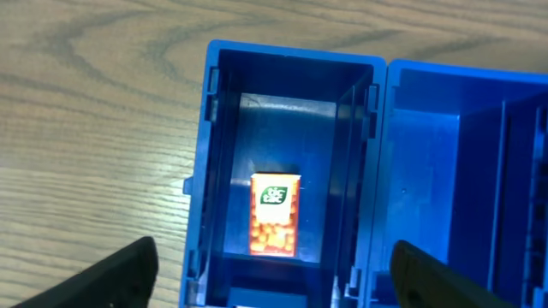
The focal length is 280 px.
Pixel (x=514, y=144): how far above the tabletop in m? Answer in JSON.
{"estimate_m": 0.056}
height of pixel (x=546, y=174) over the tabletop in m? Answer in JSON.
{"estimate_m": 0.074}
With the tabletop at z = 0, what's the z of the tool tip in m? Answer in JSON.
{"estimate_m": 0.134}
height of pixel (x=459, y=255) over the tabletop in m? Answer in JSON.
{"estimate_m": 0.016}
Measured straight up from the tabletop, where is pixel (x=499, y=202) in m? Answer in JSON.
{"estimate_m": 0.048}
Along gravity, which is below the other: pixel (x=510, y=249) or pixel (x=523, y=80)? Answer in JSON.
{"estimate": "pixel (x=510, y=249)"}
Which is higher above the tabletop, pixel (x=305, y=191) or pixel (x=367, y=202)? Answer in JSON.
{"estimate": "pixel (x=367, y=202)"}
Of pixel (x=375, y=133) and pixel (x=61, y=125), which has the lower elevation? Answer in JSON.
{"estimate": "pixel (x=61, y=125)"}
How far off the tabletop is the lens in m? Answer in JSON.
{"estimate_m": 0.232}
